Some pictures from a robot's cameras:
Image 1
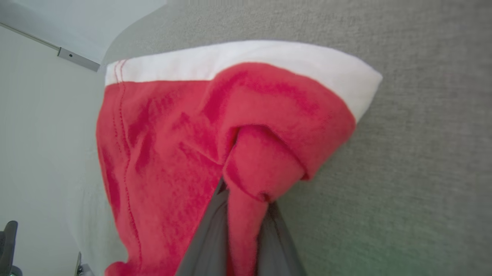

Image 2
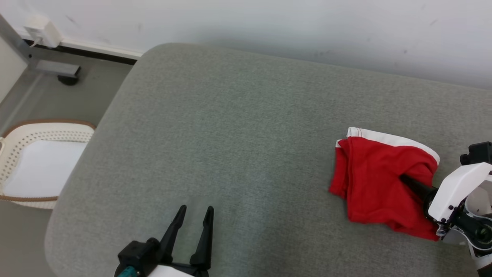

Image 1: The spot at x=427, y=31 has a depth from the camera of 3.7 inches.
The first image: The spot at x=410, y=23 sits 4.0 inches from the camera.
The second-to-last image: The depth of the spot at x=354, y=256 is 3.5 inches.
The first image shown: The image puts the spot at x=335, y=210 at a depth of 3.9 inches.
